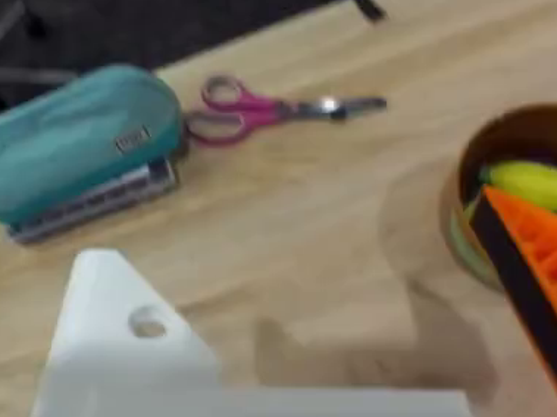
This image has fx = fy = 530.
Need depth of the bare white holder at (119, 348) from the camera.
4.6 inches
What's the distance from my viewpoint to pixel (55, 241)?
23.3 inches
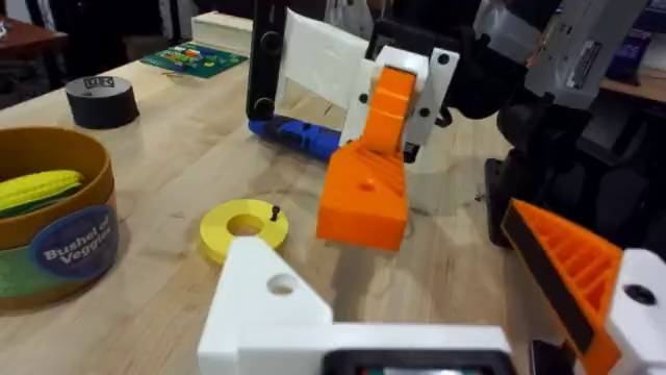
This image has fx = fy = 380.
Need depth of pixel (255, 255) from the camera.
5.5 inches
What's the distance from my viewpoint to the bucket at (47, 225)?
10.3 inches
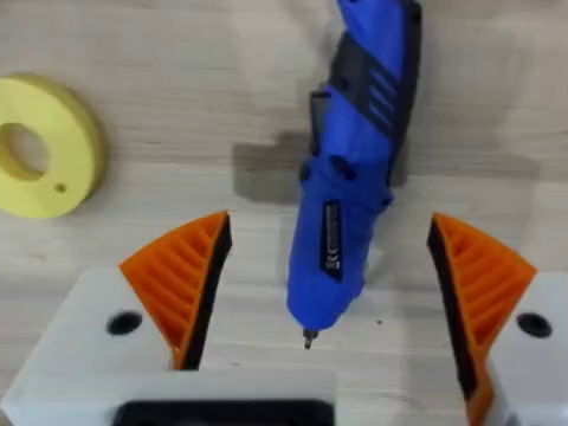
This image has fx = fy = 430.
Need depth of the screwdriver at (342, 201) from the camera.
9.5 inches
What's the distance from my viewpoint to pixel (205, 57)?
10.2 inches
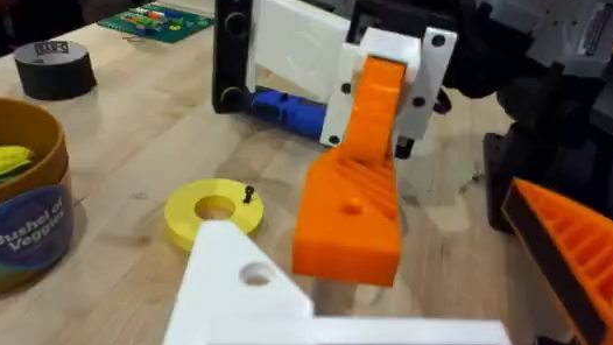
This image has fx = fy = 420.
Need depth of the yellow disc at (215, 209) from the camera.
16.0 inches
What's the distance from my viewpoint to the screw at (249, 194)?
15.7 inches
